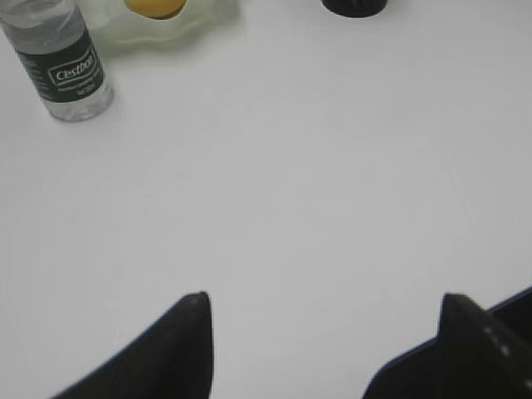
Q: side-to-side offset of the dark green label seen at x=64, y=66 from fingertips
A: Left by 203mm.
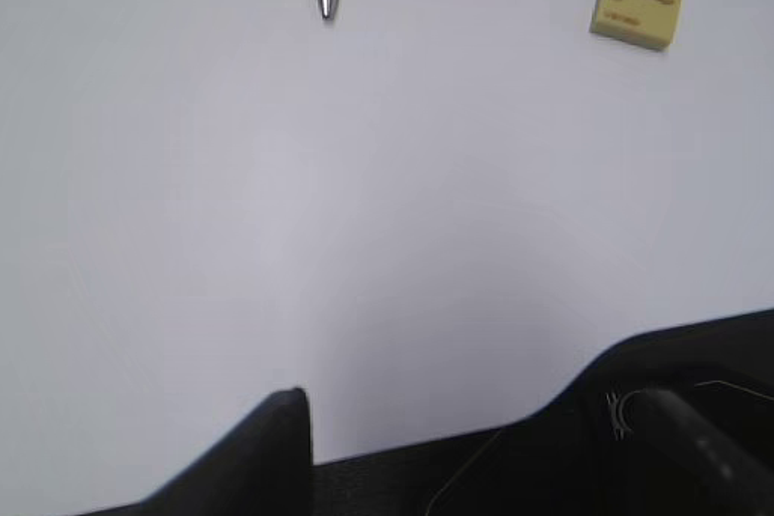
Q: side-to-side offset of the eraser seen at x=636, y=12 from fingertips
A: Right by 69mm.
